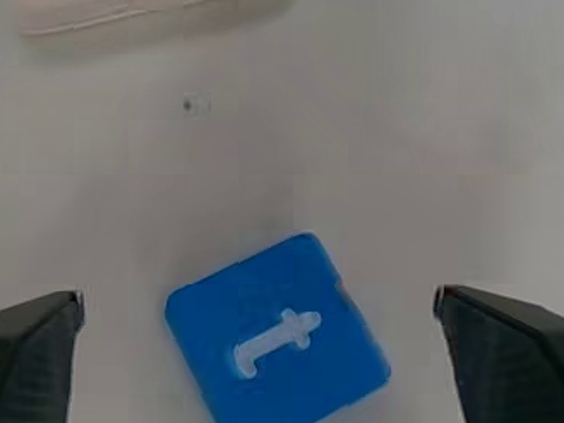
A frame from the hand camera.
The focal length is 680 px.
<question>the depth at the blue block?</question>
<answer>About 11.9 cm</answer>
